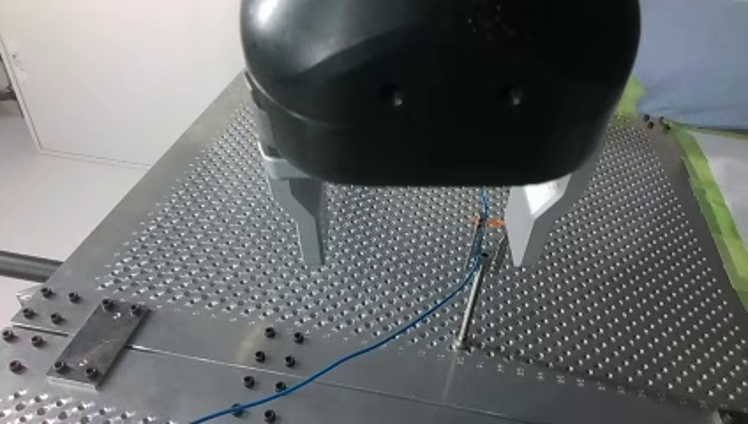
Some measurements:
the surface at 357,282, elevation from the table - 0 mm
